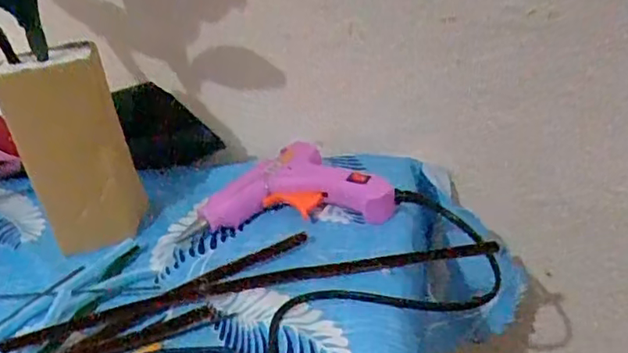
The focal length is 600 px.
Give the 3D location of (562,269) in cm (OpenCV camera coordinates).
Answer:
(21.6, 8.1, 52.9)

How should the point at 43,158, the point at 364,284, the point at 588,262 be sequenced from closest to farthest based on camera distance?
the point at 364,284, the point at 43,158, the point at 588,262

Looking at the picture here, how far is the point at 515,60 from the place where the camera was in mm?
434

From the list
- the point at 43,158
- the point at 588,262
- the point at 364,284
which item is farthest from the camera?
the point at 588,262

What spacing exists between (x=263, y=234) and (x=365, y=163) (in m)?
0.112

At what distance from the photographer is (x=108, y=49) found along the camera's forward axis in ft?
1.682

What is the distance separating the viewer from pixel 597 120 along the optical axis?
45.8cm

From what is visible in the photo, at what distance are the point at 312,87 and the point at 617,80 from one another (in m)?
0.225

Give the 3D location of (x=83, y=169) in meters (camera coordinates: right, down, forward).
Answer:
(-0.155, -0.004, 0.395)

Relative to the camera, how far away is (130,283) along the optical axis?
0.367 metres

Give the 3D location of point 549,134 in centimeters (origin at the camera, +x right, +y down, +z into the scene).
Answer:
(18.2, -3.2, 47.3)

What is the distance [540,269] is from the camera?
1.754 ft

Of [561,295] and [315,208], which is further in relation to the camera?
[561,295]

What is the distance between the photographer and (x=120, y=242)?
0.406m

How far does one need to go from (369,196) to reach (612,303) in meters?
0.285

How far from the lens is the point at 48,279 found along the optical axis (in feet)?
1.262

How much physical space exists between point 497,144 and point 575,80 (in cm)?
7.7

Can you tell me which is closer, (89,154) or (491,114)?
(89,154)

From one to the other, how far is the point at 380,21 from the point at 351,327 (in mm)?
230

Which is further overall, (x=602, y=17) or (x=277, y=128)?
(x=277, y=128)

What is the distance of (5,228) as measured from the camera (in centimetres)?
46.3

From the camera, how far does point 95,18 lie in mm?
494

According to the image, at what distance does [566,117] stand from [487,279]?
17.1cm
